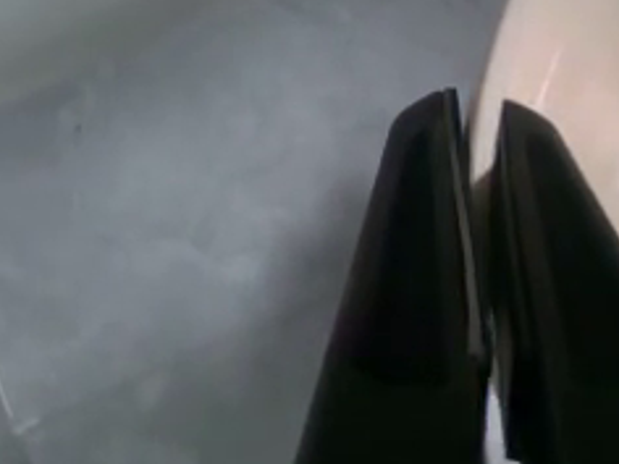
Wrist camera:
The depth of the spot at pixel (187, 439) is 724 mm.
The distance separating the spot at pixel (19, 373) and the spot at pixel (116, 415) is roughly 86 mm.
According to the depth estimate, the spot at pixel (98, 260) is 726 mm from the camera.
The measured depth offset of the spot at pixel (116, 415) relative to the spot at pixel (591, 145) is 578 mm.
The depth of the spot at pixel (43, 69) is 574 mm.
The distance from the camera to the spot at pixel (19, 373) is 736 mm.
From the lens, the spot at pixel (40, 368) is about 734 mm away.
